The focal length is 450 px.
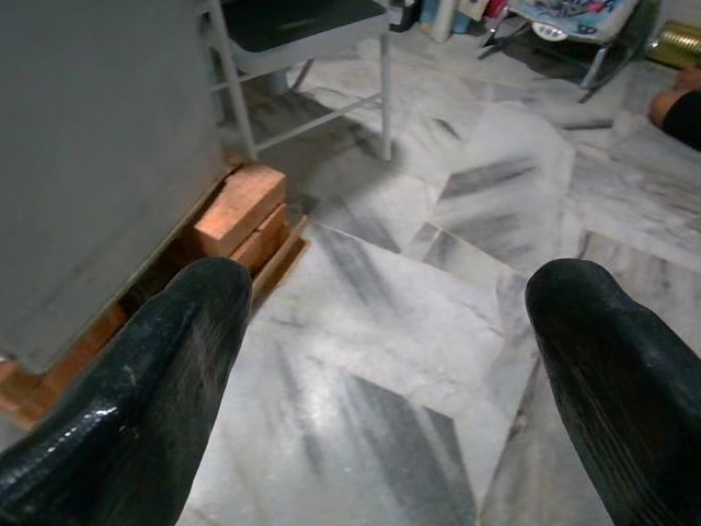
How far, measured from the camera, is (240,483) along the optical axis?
70.6 cm

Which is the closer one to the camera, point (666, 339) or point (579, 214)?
point (666, 339)

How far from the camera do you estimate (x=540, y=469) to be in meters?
0.76

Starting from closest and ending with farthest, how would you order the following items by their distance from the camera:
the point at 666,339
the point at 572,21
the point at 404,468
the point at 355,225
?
the point at 666,339
the point at 404,468
the point at 355,225
the point at 572,21

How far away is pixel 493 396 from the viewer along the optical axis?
2.727 feet

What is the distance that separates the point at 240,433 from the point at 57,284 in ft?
1.26

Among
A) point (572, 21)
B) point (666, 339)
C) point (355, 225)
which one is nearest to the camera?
point (666, 339)

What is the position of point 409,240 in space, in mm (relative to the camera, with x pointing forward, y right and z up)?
(1033, 137, 41)

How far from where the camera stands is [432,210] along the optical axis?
1.10 m

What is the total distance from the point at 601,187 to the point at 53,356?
128.8 centimetres

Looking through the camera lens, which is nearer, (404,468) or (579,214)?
(404,468)

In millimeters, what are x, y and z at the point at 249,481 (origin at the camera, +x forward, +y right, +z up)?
(710, -162, -358)

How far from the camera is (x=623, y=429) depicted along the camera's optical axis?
69 mm

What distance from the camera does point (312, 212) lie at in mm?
1061

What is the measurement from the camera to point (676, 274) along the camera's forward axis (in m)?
1.04

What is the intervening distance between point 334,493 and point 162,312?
0.74 metres

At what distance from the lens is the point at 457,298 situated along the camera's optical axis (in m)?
0.95

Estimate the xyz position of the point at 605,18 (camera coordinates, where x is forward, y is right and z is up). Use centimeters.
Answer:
(145.9, 84.3, 79.2)

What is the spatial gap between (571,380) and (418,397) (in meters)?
0.78

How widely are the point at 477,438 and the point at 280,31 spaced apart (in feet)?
2.69

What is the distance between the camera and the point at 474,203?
1.13m

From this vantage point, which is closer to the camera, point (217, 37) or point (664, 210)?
point (217, 37)

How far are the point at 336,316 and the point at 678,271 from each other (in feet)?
2.71
